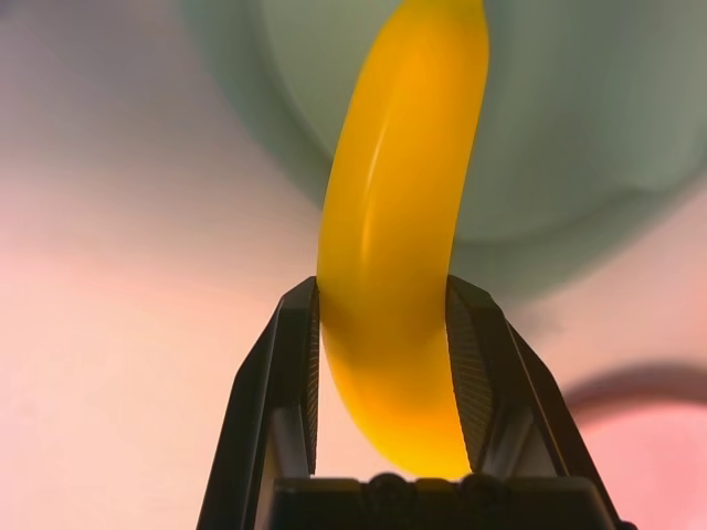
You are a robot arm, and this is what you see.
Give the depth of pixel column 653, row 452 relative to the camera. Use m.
0.235 m
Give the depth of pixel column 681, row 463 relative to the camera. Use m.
0.238 m
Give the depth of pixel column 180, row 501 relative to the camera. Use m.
0.233 m
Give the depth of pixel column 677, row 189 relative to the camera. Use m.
0.187 m
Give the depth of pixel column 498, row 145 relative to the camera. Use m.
0.171 m
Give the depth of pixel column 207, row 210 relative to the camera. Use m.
0.172 m
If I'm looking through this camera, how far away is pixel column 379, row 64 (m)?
0.106 m
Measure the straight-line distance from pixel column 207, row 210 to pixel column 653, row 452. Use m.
0.262 m
